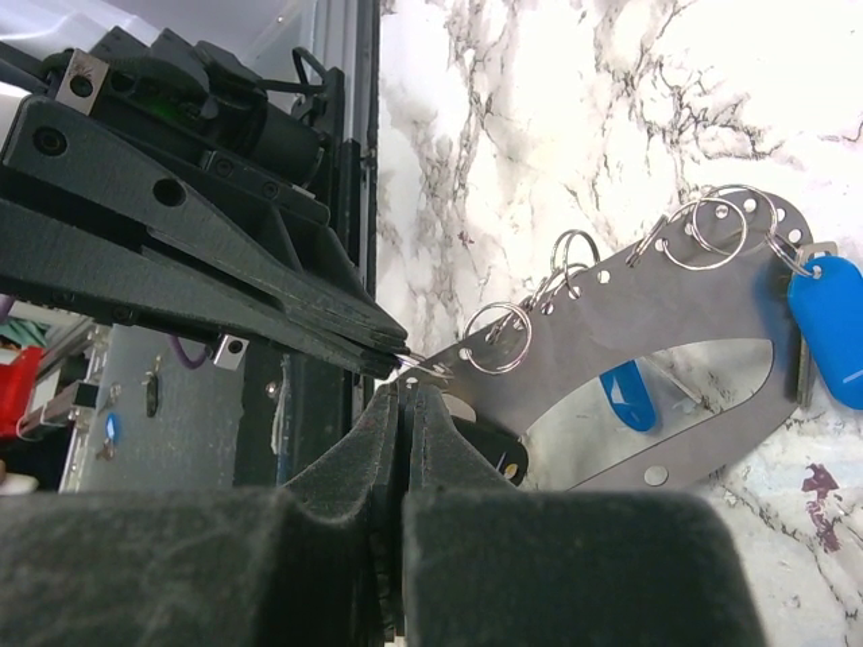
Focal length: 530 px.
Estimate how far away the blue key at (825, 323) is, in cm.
15.9
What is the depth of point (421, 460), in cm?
8.8
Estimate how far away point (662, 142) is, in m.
0.233
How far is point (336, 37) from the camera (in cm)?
50.2
